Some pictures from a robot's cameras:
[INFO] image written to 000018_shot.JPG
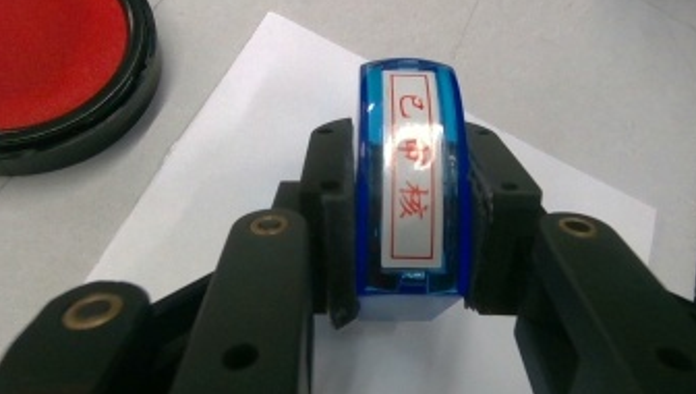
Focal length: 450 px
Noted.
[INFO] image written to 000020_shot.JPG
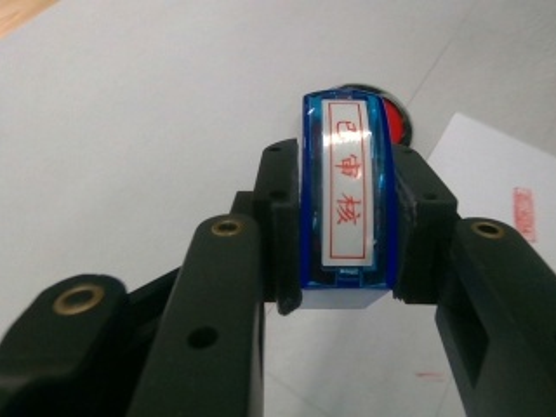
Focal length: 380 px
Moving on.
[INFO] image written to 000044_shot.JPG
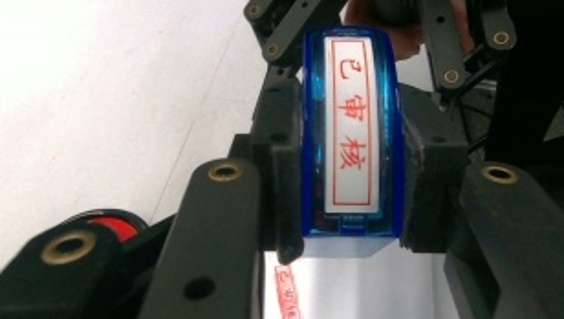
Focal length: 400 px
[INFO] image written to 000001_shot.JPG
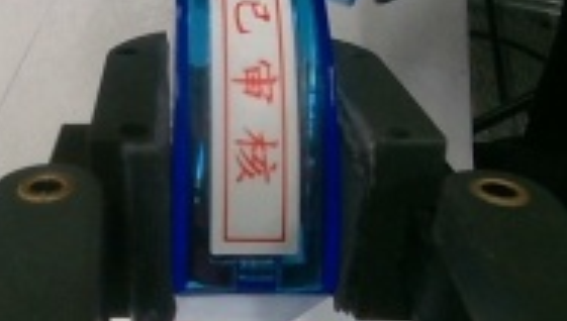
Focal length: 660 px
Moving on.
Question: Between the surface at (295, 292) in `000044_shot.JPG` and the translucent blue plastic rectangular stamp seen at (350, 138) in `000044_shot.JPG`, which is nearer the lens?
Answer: translucent blue plastic rectangular stamp seen at (350, 138) in `000044_shot.JPG`

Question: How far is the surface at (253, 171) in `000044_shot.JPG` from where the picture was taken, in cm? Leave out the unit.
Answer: 8

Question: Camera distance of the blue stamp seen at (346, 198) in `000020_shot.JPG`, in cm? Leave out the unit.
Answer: 9

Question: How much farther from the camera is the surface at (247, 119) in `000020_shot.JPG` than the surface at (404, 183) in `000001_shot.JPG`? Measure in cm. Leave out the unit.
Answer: 17

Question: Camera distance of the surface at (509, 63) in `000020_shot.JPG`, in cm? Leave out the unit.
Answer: 27

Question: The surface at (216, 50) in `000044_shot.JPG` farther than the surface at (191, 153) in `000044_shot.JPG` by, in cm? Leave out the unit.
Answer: 8

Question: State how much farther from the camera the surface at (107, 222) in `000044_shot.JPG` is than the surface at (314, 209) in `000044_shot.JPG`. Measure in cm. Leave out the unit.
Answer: 15

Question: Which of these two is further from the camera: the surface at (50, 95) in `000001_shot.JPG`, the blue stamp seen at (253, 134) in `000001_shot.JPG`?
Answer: surface at (50, 95) in `000001_shot.JPG`

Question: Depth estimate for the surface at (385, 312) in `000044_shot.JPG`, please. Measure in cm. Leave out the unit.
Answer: 22

